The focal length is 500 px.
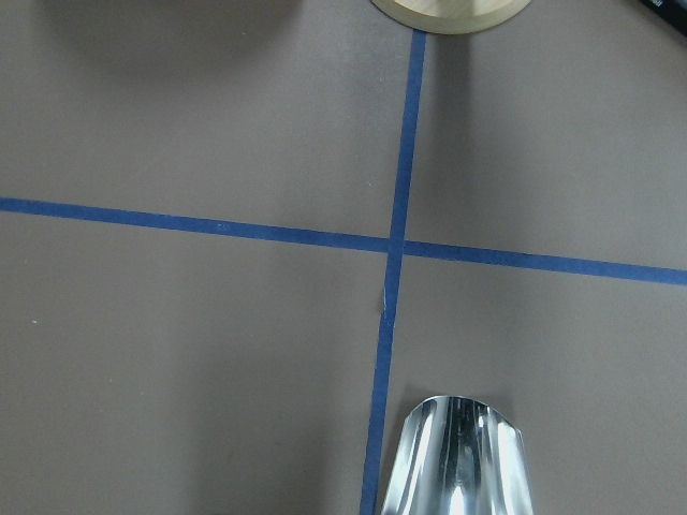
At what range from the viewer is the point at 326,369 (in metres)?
0.334

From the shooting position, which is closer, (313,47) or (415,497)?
(415,497)

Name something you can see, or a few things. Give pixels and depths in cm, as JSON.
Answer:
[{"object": "metal scoop", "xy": [463, 456], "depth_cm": 30.9}]

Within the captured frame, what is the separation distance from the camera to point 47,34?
1.220 ft

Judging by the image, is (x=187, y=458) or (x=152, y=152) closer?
(x=187, y=458)

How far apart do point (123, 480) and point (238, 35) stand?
0.321 m

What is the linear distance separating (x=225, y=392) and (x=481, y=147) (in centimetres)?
24.4

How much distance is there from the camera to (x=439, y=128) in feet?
1.155

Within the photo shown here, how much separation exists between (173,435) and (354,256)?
17.1 centimetres

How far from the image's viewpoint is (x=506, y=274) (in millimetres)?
338

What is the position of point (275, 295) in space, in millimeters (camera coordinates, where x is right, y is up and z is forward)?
(-48, -27, 341)

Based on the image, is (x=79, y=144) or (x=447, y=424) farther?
(x=79, y=144)

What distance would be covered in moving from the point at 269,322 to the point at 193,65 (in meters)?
0.196

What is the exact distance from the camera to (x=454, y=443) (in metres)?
0.312

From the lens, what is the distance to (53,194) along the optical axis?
35.6 cm

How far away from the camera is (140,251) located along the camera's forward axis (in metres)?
0.348

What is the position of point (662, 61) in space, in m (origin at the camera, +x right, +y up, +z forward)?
(0.227, 0.139, 0.353)

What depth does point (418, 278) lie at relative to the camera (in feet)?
1.113
